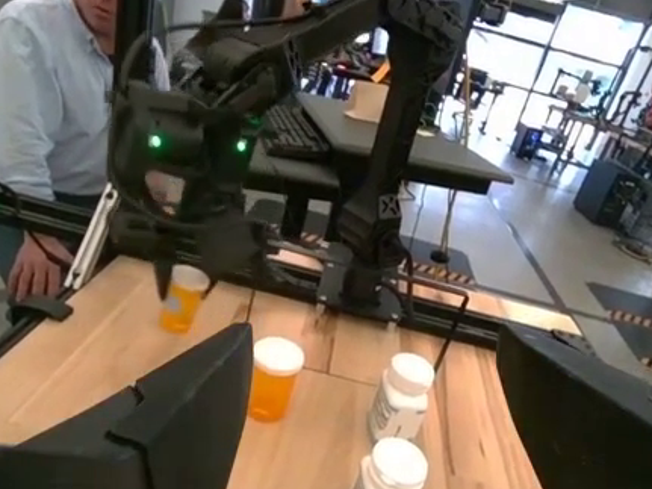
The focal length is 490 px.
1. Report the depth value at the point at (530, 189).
5.328 m
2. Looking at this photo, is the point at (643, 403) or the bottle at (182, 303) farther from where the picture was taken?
The bottle at (182, 303)
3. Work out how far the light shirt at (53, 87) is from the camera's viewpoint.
0.819 m
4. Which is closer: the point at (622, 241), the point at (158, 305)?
The point at (158, 305)
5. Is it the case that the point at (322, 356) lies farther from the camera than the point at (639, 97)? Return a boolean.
False
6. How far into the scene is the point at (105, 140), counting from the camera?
0.911 m
